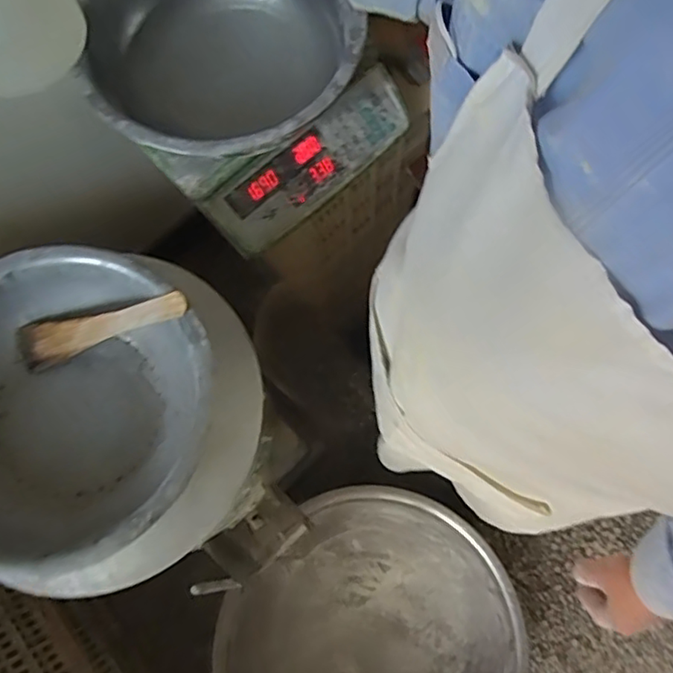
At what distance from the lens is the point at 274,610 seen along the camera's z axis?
49.42 inches

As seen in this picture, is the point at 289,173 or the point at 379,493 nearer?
the point at 289,173

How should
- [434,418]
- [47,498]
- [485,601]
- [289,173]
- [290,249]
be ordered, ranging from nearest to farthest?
[434,418] < [47,498] < [289,173] < [290,249] < [485,601]

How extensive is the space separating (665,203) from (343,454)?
120.9 cm

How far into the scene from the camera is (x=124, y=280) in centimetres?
62.3

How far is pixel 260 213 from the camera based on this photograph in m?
0.786

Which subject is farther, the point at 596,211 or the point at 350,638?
the point at 350,638

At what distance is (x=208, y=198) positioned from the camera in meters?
0.754

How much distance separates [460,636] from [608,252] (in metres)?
1.213

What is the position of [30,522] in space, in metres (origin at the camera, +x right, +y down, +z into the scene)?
(-0.293, 0.178, 0.594)

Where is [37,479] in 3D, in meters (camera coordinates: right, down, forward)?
(-0.304, 0.145, 0.627)

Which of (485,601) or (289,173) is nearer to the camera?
(289,173)

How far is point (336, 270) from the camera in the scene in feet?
3.892

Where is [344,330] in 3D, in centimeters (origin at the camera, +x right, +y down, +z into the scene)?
(1.9, -1.6, 135.0)

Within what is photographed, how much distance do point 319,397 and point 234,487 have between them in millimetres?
694

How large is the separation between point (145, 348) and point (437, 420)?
13.92 inches

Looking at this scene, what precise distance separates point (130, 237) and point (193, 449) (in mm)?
771

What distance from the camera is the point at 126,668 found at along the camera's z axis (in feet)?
3.686

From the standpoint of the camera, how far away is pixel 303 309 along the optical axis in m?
1.288

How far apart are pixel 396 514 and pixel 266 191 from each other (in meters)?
0.788

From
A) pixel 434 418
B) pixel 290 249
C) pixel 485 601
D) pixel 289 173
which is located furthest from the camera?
pixel 485 601

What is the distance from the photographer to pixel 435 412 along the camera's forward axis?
0.446 metres

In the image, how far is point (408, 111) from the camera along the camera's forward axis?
0.846 m
